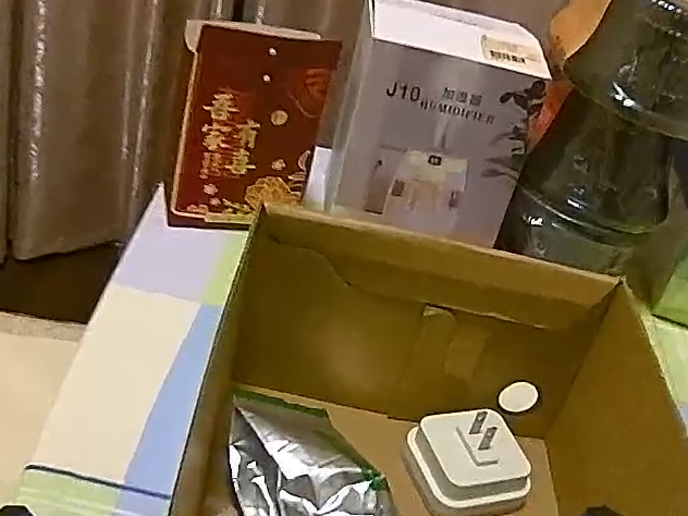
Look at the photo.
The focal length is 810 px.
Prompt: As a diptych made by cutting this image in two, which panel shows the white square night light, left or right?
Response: right

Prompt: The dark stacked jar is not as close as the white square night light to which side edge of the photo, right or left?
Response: left

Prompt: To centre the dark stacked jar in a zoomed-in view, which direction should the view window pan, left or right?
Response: right

